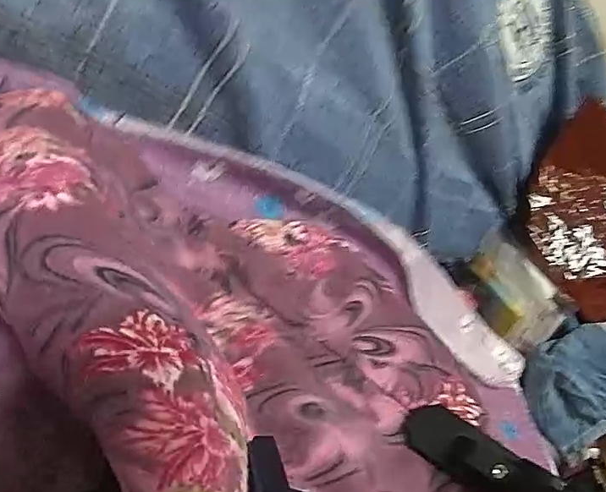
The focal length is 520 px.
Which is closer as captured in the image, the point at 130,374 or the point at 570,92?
the point at 130,374

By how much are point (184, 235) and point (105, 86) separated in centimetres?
10.8

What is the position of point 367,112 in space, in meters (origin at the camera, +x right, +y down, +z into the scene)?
(0.053, -0.104, 0.395)

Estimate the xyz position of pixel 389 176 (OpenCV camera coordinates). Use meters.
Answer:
(0.076, -0.061, 0.447)

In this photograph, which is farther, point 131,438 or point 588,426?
point 588,426

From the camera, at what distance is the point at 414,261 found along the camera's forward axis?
0.42m

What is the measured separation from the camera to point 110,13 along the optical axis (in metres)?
0.25

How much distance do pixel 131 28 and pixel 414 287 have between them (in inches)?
11.47

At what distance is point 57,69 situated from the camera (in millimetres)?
248

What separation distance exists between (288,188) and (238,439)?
28.3 centimetres

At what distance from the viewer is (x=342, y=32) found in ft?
1.13

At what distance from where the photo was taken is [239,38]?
0.991 feet

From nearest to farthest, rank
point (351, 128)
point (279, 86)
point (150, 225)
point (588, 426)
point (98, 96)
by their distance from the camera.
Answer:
1. point (150, 225)
2. point (98, 96)
3. point (279, 86)
4. point (351, 128)
5. point (588, 426)

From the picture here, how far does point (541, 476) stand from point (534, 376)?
17.90 inches

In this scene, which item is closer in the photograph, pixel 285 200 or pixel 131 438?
pixel 131 438

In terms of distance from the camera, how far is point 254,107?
33.4 centimetres

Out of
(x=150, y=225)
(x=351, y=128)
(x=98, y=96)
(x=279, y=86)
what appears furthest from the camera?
(x=351, y=128)

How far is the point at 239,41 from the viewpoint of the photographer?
0.30 metres

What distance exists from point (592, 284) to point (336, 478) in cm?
57.2

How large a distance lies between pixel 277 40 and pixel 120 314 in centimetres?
26.1

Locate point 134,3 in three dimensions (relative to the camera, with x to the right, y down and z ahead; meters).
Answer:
(-0.085, -0.138, 0.256)

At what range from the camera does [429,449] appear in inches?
6.82

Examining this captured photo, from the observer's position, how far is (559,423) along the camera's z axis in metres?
0.56
